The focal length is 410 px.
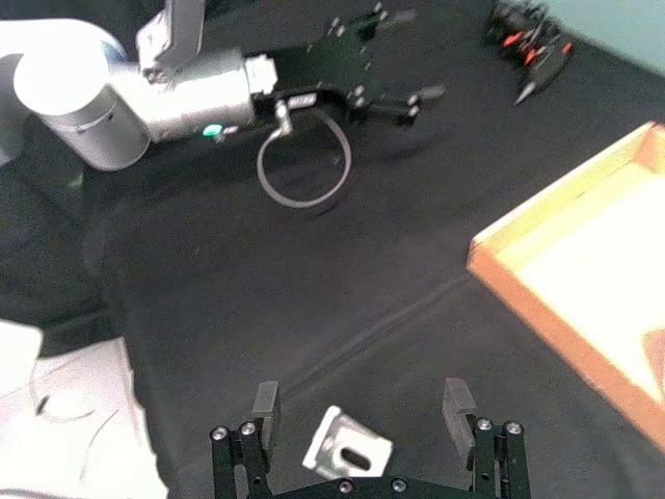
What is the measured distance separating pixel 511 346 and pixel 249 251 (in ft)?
0.75

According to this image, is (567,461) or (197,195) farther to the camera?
(197,195)

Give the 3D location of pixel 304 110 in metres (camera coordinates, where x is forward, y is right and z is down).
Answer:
(0.329, -0.021, -0.112)

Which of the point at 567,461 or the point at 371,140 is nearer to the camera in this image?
the point at 567,461

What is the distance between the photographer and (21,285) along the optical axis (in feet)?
3.15

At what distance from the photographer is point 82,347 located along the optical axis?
44.71 inches

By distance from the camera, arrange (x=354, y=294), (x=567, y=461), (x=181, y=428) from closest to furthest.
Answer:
(x=567, y=461)
(x=181, y=428)
(x=354, y=294)

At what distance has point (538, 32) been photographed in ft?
1.46

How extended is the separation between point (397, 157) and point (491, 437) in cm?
32.6

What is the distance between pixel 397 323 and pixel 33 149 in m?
0.78

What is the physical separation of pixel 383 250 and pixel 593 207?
18.6 centimetres

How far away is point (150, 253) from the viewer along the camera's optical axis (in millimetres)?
382

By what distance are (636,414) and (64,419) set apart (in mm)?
1209

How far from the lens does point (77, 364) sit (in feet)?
3.64

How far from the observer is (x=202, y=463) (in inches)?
10.80

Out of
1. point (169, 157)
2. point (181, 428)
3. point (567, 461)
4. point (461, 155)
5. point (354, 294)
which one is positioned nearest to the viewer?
point (567, 461)

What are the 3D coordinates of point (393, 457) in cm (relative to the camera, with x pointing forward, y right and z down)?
(26.2, 4.0, 13.4)

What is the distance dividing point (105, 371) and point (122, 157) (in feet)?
3.19

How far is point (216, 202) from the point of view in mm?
409

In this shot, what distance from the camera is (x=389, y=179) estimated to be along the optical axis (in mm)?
400

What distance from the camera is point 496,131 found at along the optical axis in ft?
1.39

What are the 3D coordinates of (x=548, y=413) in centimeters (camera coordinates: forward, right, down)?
(26.6, 14.2, 10.7)

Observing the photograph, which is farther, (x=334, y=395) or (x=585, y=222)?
(x=585, y=222)
